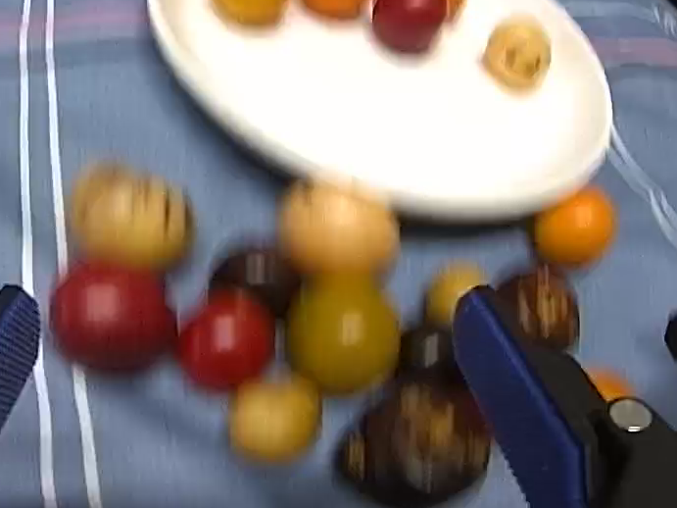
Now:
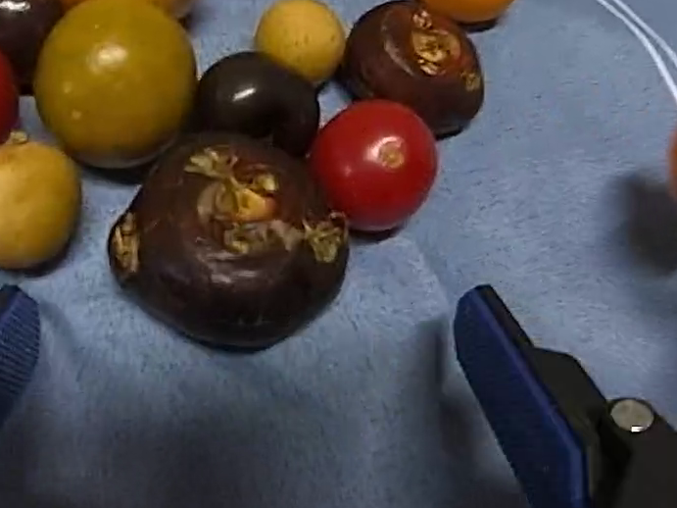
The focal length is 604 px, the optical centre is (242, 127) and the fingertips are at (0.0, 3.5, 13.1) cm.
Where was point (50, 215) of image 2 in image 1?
[305, 433]
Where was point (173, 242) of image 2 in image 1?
[392, 455]
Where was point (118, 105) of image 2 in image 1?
[355, 363]
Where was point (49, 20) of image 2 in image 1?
[291, 285]
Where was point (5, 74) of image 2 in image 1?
[267, 329]
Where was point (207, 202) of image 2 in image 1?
[413, 429]
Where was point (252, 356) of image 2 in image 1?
out of view
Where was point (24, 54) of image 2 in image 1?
[272, 305]
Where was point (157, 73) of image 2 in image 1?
[380, 340]
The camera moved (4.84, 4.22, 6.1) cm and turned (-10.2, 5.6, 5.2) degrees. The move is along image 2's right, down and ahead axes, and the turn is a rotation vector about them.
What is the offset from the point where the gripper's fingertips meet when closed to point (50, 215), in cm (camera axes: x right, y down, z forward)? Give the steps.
Same point in image 1: (305, 433)
Lens distortion: too large to triangulate
Estimated depth ≈ 11.7 cm
Right of the camera ≈ -3.9 cm
Down from the camera ≈ 1.8 cm
From the fingertips = (right, down, depth) - fingertips = (-3.9, 1.8, 11.7) - (0.0, 3.5, 13.1) = (-3.9, -1.7, -1.4) cm
Would the fingertips close on that exact spot? no
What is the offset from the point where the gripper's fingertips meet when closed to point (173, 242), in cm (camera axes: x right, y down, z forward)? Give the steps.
Same point in image 1: (392, 455)
Lens distortion: too large to triangulate
Estimated depth ≈ 11.1 cm
Right of the camera = (x - centre x) × depth / focal length = (173 - 242) × 11.1 / 604 = -1.3 cm
Down from the camera = (y - centre y) × depth / focal length = (242 - 127) × 11.1 / 604 = 2.1 cm
From the fingertips = (right, down, depth) - fingertips = (-1.3, 2.1, 11.1) - (0.0, 3.5, 13.1) = (-1.3, -1.4, -2.0) cm
Would the fingertips close on that exact spot? maybe
